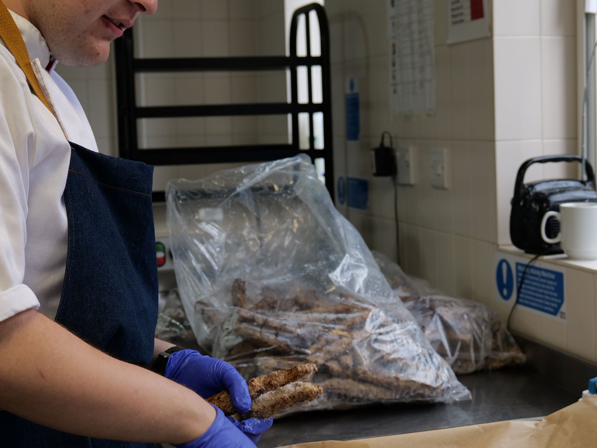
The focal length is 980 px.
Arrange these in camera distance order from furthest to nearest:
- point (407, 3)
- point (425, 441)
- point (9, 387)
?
point (407, 3) → point (425, 441) → point (9, 387)

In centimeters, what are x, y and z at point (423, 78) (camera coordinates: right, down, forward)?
(32, -37, 250)

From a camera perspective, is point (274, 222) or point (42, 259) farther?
point (274, 222)

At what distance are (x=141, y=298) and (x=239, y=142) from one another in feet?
10.2

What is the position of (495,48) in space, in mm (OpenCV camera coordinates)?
(431, -385, 2115)

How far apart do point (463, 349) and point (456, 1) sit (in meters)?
0.82

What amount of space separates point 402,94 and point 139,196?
162 cm

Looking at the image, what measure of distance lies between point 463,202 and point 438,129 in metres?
0.22

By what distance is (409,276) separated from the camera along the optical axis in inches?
101

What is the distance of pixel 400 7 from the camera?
2.61 meters

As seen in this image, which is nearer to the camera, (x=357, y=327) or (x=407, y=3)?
(x=357, y=327)

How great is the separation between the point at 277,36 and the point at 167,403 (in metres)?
3.05

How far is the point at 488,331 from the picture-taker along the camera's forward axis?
2.05 meters

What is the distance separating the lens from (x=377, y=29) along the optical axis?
2.81 meters

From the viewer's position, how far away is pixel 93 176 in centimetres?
108

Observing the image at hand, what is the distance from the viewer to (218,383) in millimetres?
1378

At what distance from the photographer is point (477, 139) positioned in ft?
7.34

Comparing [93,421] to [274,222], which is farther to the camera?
[274,222]

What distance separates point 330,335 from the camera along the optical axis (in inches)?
72.4

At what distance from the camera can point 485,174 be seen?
2.20m

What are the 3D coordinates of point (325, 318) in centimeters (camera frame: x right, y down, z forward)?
(5, 18, 189)

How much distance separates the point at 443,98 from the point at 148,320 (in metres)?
1.42

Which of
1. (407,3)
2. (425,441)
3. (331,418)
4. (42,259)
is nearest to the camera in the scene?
(42,259)
